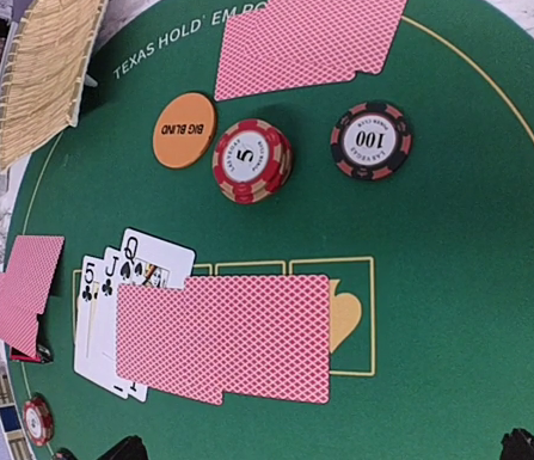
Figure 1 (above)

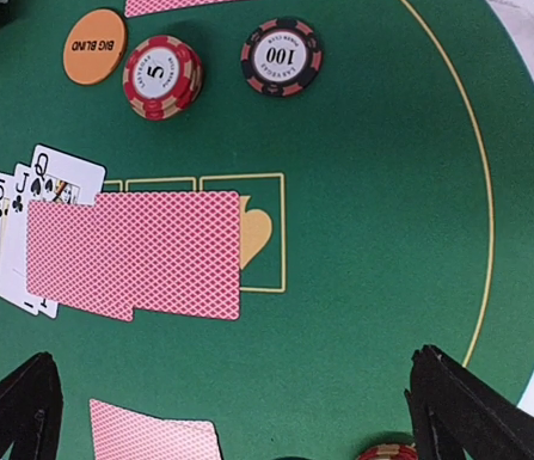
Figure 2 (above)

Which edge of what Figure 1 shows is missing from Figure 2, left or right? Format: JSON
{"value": "left"}
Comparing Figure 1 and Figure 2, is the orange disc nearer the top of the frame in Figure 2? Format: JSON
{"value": "yes"}
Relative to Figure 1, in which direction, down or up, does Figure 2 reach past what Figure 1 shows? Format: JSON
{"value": "down"}
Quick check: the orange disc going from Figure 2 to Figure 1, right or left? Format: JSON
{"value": "right"}
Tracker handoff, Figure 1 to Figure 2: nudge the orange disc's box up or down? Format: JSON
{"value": "up"}
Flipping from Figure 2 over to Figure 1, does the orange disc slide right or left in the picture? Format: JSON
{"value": "right"}
